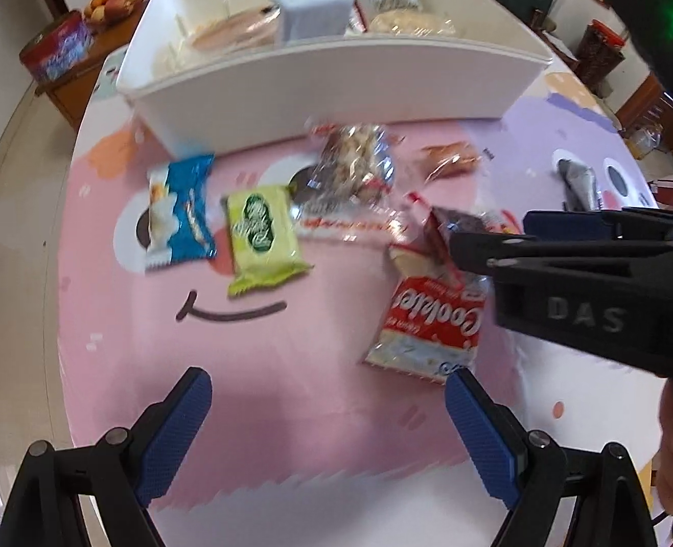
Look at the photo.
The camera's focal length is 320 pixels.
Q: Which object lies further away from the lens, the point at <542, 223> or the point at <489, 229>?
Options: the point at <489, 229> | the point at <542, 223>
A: the point at <489, 229>
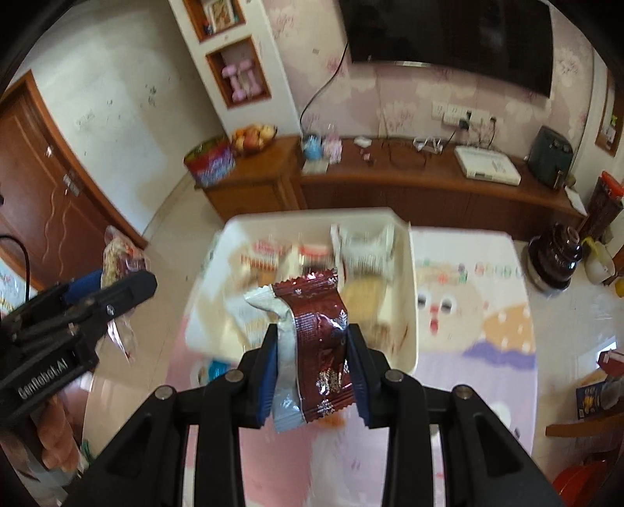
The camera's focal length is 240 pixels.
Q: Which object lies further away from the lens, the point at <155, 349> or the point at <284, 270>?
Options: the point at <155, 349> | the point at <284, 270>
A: the point at <155, 349>
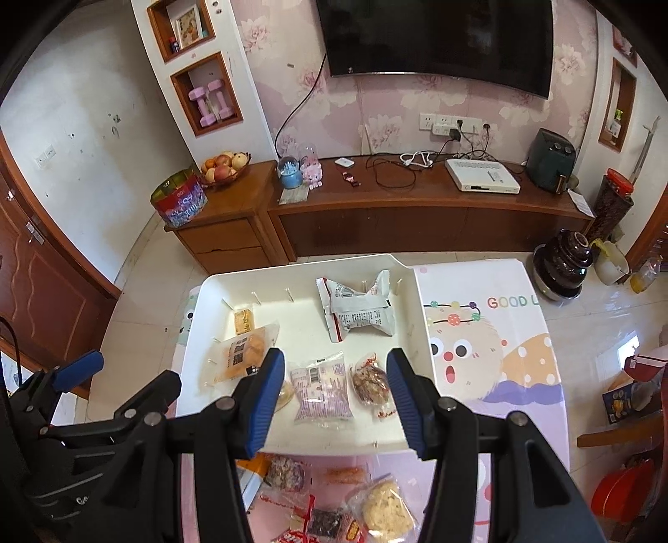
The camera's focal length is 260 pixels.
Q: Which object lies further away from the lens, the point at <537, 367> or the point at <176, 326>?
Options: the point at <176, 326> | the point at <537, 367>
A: the point at <176, 326>
